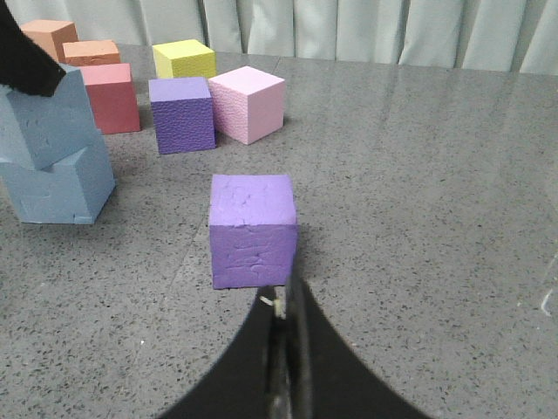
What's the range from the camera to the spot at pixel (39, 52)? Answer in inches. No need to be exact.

11 inches or so.

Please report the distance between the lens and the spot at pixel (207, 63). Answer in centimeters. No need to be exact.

Approximately 55 centimeters.

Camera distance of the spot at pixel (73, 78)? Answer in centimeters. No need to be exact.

Depth: 32 centimeters.

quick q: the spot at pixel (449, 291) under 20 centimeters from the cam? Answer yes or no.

No.

